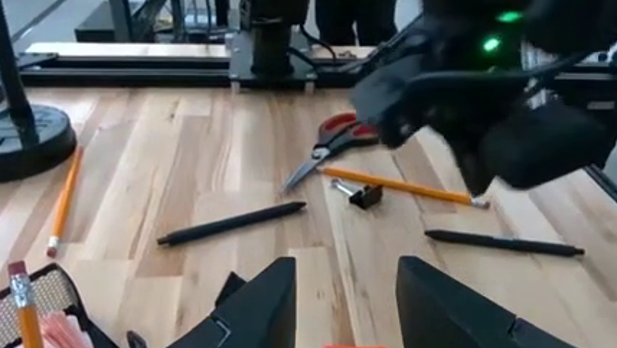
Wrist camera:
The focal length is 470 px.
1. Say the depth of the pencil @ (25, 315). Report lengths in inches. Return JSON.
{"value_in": 8}
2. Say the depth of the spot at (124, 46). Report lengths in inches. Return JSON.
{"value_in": 33}
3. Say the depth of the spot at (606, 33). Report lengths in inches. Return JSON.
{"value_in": 9}
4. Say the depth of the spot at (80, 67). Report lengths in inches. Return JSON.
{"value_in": 28}
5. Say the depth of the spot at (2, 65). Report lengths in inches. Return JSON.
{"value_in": 20}
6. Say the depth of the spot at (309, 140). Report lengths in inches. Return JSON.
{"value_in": 23}
